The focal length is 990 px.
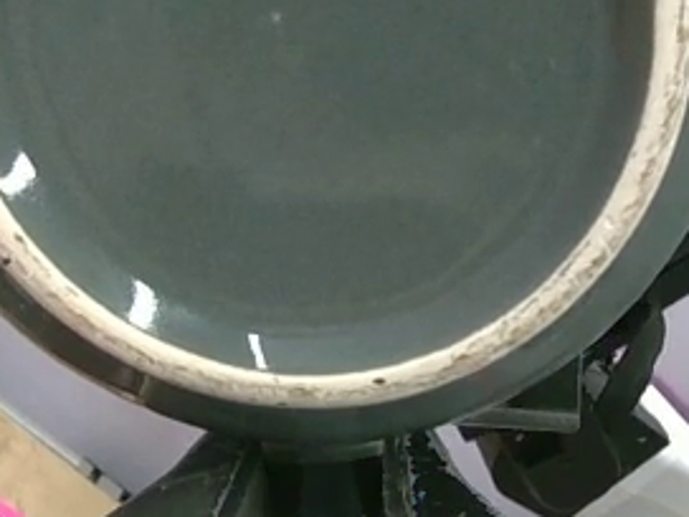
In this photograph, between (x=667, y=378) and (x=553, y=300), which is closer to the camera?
(x=553, y=300)

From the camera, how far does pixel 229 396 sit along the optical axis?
0.10m

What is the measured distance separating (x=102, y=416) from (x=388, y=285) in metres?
0.73

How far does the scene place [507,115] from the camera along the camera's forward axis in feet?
0.31

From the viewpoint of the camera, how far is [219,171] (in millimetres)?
98

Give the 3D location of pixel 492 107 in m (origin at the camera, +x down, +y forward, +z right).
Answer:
(-0.015, 0.095, 0.014)

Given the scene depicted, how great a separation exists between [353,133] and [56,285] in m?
0.03

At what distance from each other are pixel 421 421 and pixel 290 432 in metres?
0.01

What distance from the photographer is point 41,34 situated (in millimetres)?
96

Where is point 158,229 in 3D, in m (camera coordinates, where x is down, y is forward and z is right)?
(-0.003, 0.100, -0.019)

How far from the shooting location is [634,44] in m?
0.09

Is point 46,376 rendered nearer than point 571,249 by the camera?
No

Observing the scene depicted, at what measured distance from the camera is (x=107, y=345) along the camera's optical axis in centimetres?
10.0

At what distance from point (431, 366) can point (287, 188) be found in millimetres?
23

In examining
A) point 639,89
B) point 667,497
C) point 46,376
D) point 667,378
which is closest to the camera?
point 639,89

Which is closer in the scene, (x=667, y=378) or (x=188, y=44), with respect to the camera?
(x=188, y=44)

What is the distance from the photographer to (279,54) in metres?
0.10

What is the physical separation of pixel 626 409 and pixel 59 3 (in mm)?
313

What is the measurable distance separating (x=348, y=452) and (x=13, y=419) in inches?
26.88

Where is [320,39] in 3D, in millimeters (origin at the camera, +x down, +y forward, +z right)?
(-21, 94, -2)

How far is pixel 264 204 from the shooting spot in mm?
99

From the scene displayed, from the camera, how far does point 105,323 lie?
9.9 cm

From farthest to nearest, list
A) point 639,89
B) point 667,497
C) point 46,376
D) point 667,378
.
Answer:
point 46,376 > point 667,378 > point 667,497 > point 639,89
